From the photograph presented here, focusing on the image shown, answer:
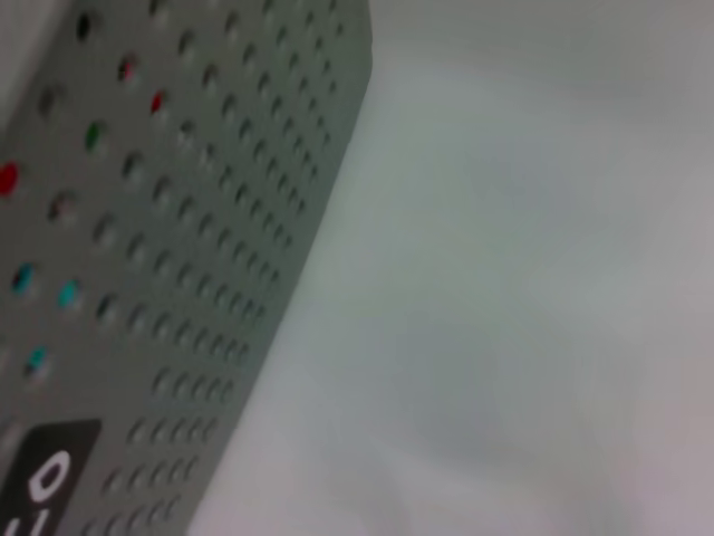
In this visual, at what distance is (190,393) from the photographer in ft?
0.478

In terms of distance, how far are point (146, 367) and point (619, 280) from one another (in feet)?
0.467

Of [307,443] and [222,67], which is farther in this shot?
[307,443]

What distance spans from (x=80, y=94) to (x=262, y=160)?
6.2cm

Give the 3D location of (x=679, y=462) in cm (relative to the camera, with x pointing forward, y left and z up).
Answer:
(19.0, -9.1, -5.3)

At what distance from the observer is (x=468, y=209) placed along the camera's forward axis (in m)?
0.214

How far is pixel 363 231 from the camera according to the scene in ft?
0.712

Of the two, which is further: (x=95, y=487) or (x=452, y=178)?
(x=452, y=178)

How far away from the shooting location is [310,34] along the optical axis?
14.6 centimetres

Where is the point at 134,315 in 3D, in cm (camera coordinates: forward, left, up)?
(11.1, 3.5, -0.7)

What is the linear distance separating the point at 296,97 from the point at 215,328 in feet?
0.175

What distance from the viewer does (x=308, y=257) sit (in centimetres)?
21.7

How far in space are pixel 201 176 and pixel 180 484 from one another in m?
0.082

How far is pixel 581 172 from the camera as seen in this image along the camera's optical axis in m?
0.211

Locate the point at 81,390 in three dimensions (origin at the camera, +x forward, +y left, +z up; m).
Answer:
(0.103, 0.040, -0.018)

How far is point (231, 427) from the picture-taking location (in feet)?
0.616

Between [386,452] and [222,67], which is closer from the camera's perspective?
[222,67]

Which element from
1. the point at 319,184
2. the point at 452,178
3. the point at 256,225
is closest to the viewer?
the point at 256,225

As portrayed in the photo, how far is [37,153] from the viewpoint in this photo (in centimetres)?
7.8

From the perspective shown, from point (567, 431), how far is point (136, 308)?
0.441ft

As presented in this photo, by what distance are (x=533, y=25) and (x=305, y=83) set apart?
108 millimetres

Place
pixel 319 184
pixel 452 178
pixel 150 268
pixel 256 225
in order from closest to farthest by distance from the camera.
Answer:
pixel 150 268
pixel 256 225
pixel 319 184
pixel 452 178

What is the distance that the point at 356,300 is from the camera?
21.2 centimetres
